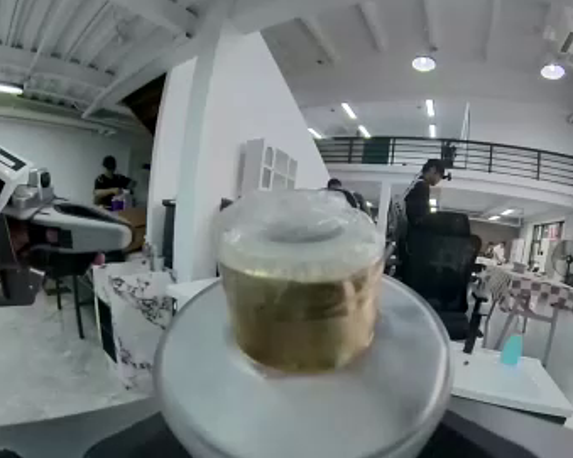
The camera sees the spot at (127,301) at a depth of 1.53 metres.
The Euclidean distance from the spot at (259,92) to the spot at (127,301) measures 3.16 metres.
From the viewpoint of this photo, the spot at (259,92) is 3.48 metres away.
